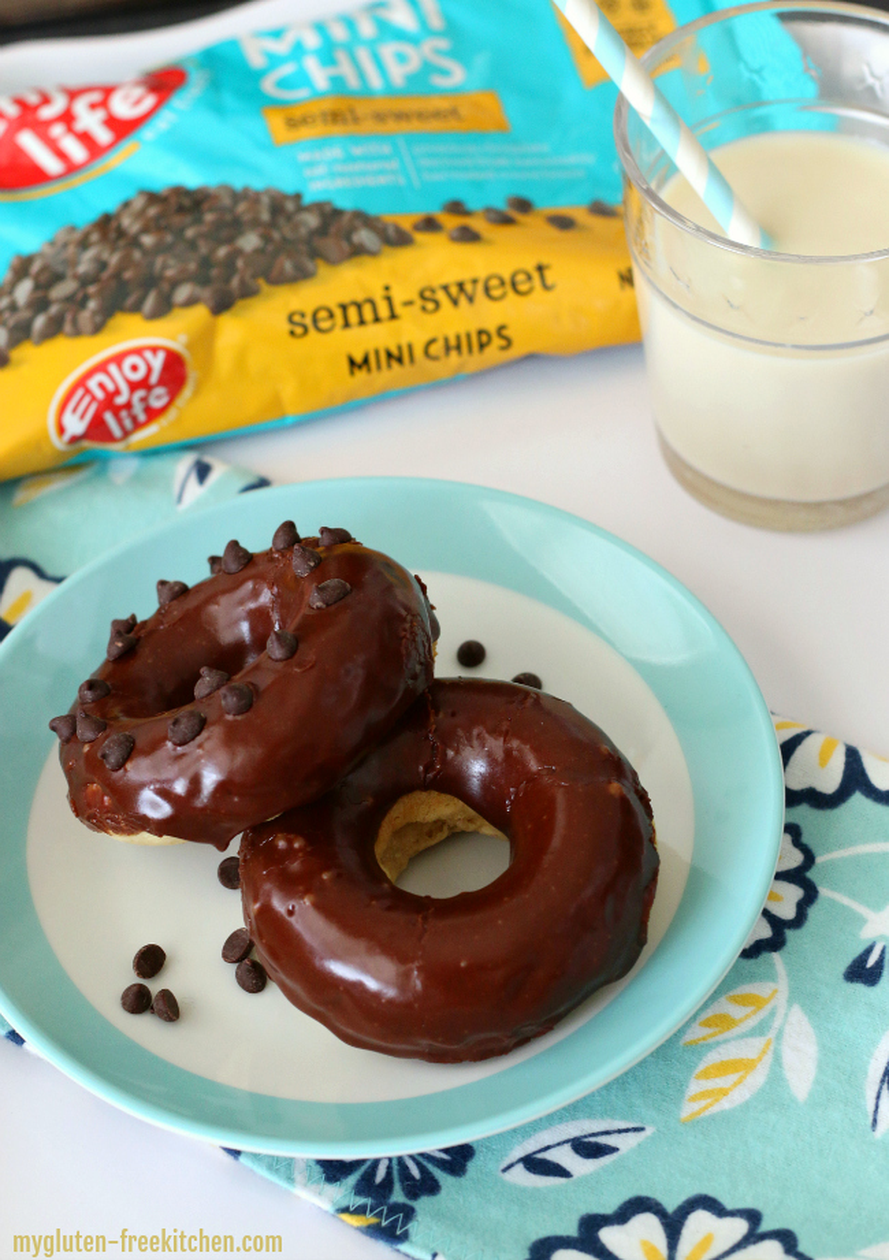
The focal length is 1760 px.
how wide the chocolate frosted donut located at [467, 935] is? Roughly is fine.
The chocolate frosted donut located at [467, 935]: about 8 cm.
